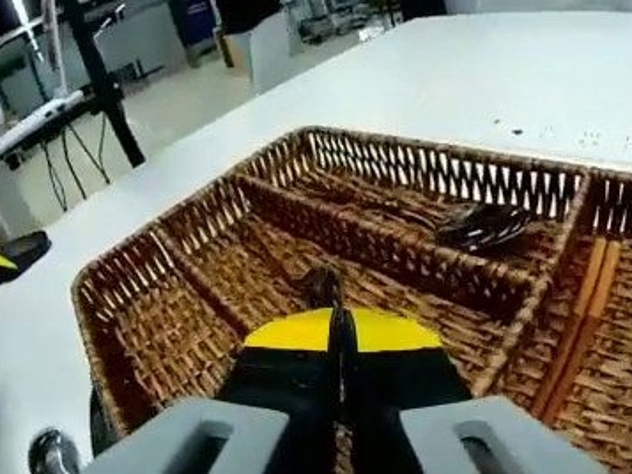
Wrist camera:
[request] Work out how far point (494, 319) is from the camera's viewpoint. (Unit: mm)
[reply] 175 millimetres
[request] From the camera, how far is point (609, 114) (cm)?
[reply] 27 centimetres
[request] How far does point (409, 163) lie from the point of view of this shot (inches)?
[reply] 11 inches
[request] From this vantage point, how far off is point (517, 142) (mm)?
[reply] 293 millimetres
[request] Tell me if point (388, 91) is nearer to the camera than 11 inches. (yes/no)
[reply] No
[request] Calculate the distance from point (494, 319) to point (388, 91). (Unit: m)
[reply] 0.40 metres
